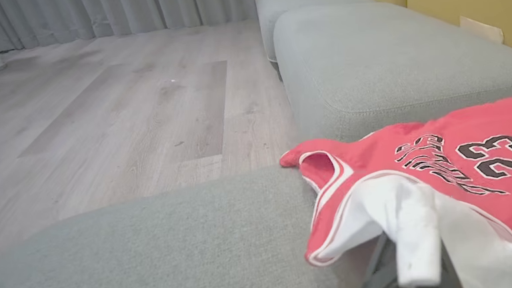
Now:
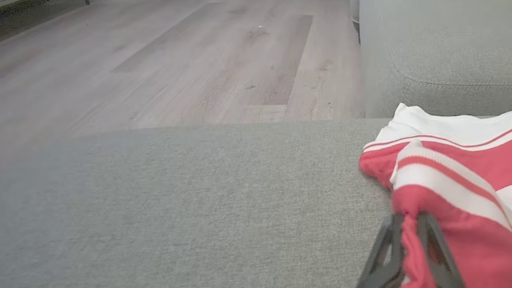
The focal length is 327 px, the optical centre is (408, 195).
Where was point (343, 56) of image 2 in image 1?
[267, 96]
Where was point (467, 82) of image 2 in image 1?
[394, 105]
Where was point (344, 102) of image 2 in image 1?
[279, 140]
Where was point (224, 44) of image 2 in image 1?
[138, 105]
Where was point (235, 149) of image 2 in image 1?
[212, 204]
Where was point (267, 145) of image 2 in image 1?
[240, 195]
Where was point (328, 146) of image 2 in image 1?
[294, 184]
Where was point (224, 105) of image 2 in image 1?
[155, 167]
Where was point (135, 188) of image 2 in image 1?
[135, 256]
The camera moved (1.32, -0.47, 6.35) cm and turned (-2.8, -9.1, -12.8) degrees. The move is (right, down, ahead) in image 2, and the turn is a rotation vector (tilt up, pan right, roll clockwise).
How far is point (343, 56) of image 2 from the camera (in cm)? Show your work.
Same point in image 1: (267, 96)
Lens distortion: small
With the camera's turn undone = (267, 96) rotated by (2.8, 9.1, 12.8) degrees = (349, 61)
Parallax in x = 349 - 343 = 6 px, too small to triangulate
Depth ≈ 148.7 cm
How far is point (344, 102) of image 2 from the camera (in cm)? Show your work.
Same point in image 1: (279, 140)
Lens distortion: small
With the camera's turn undone = (279, 140) rotated by (2.8, 9.1, 12.8) degrees = (351, 106)
Parallax in x = 351 - 344 = 7 px, too small to triangulate
Depth ≈ 114.2 cm
